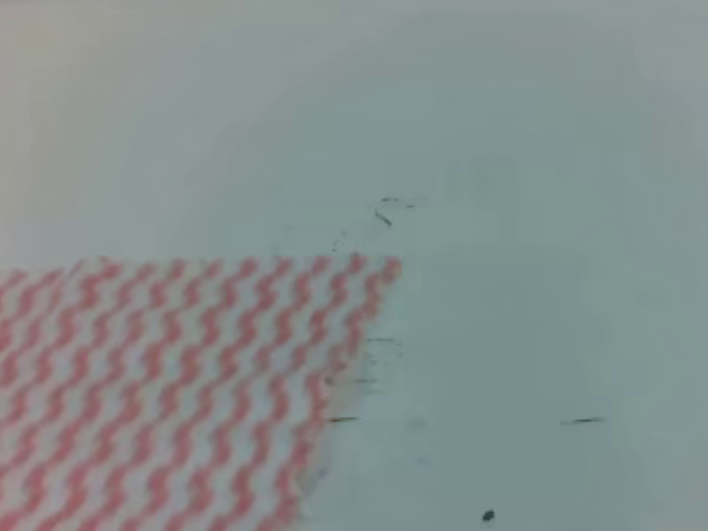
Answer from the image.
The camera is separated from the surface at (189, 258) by 0.45 meters.
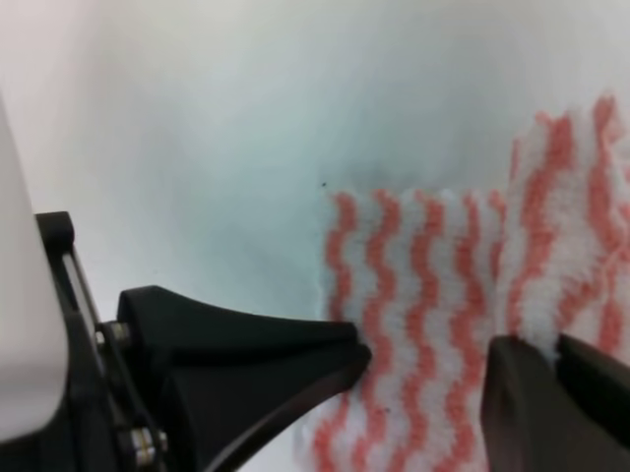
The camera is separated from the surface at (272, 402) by 0.13 meters.
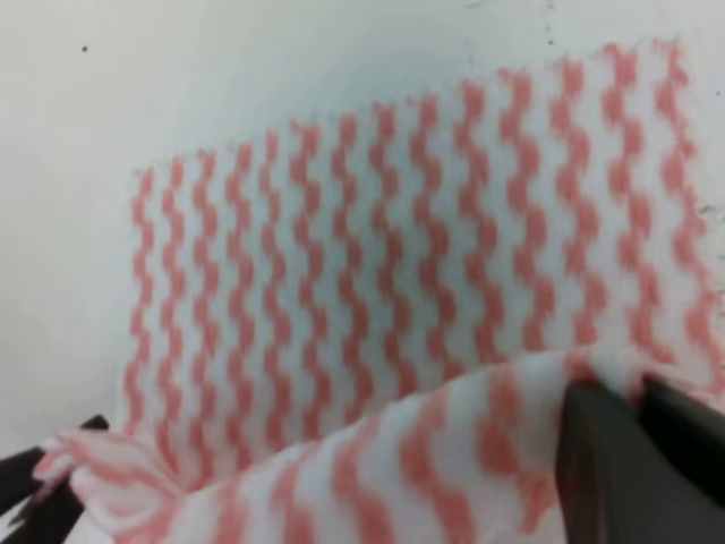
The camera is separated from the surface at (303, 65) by 0.24 meters.
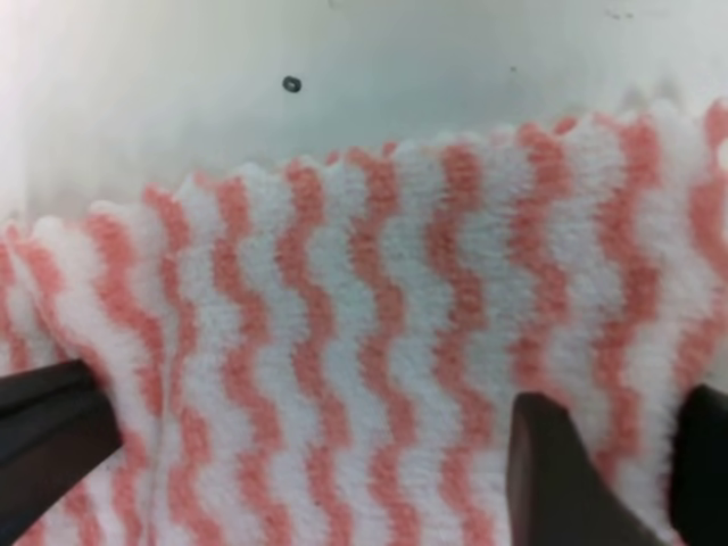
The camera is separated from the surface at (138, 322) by 0.13 meters.
